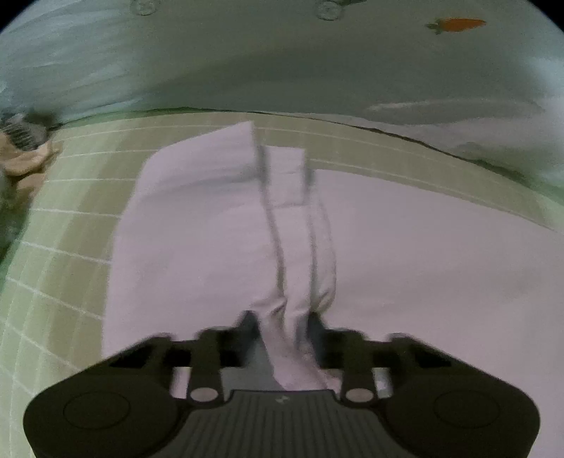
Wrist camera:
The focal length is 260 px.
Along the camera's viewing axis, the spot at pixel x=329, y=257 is 181 mm out.
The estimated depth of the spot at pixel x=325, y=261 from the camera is 178 mm.
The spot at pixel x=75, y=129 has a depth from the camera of 295 mm.
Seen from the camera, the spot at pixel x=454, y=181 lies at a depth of 238 mm.
